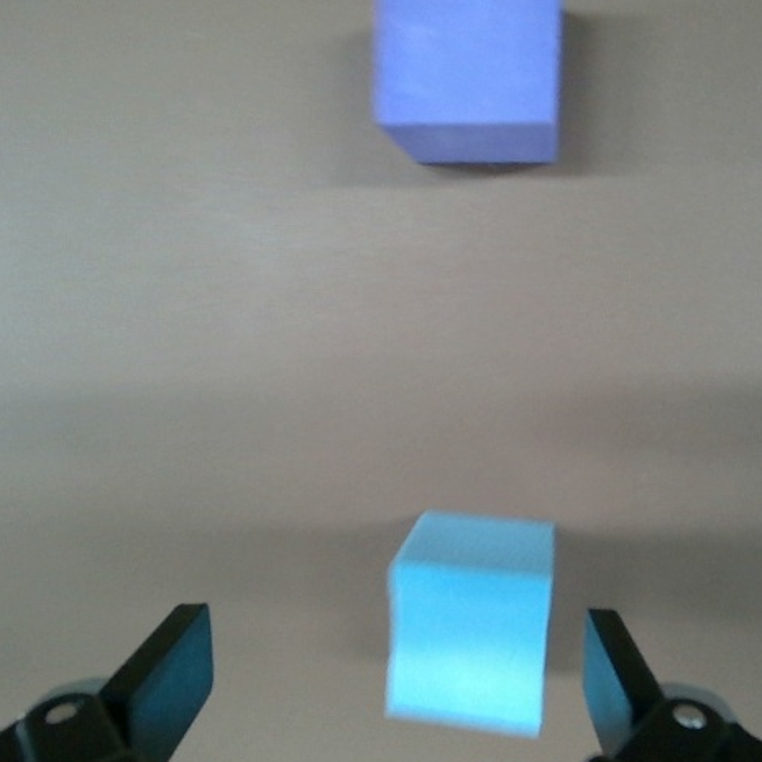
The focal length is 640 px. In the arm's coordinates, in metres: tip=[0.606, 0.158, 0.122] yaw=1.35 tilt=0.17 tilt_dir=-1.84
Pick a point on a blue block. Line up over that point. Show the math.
Blue block: at (465, 61)
Going straight down, the gripper lands at: (467, 493)
Offset right in the image: about 0.010 m
Offset up in the image: about 0.163 m
Image right, in the arm's axes = (cos(yaw), sin(yaw)) = (cos(1.35), sin(1.35)) = (0.219, 0.976)
Image up, in the arm's axes = (-sin(yaw), cos(yaw)) = (-0.976, 0.219)
Move = offset right * image right + offset up * image up = 0.010 * (0.219, 0.976) + 0.163 * (-0.976, 0.219) = (-0.157, 0.045) m
Target = tip + move = (0.606, 0.158) + (-0.157, 0.045) = (0.449, 0.203) m
Distance to move = sqrt((-0.157)^2 + 0.045^2) = 0.163 m
Lined up before the move (within 0.02 m)? 0.163 >= 0.02, so no
